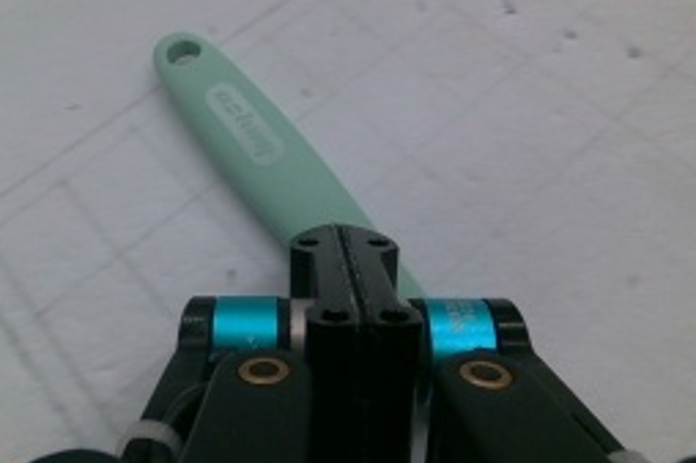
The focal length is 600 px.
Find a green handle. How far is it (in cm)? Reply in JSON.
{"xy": [289, 187], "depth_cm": 10.8}
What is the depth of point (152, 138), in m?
0.135
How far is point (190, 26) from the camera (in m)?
0.150
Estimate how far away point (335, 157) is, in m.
0.129
